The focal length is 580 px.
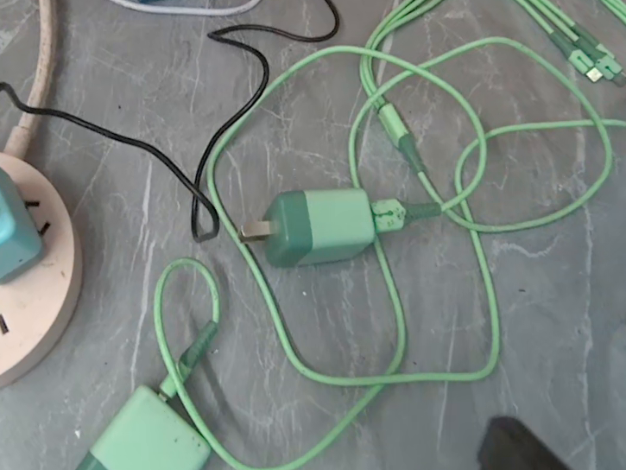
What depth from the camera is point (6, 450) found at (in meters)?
0.259

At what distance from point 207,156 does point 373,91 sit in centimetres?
10.3

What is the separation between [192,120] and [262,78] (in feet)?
0.163

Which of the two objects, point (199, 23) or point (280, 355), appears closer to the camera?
point (280, 355)

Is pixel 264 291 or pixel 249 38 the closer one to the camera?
pixel 264 291

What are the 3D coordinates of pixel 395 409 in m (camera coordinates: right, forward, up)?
(0.037, 0.308, -0.075)

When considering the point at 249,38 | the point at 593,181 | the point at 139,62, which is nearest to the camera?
the point at 139,62

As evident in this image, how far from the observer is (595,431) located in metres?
0.332

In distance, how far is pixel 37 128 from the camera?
0.290 m

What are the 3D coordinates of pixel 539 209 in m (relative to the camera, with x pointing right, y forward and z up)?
(0.126, 0.357, 0.017)

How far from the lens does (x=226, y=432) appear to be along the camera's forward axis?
28.5cm

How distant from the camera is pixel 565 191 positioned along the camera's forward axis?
36.5 centimetres

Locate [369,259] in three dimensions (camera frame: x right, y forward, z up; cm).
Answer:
(2.8, 32.4, -0.9)

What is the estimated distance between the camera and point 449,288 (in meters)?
0.331

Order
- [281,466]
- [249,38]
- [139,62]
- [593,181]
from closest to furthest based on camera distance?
1. [281,466]
2. [139,62]
3. [249,38]
4. [593,181]

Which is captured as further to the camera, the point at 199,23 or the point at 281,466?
the point at 199,23

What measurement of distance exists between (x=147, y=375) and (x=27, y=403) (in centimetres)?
5.4

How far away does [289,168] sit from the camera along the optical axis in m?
0.325

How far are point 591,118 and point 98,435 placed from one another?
329mm

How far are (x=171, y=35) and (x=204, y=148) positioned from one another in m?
0.070

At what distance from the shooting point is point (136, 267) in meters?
0.291

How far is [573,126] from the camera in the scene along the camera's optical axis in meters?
0.378

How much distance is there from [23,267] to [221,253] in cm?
9.7
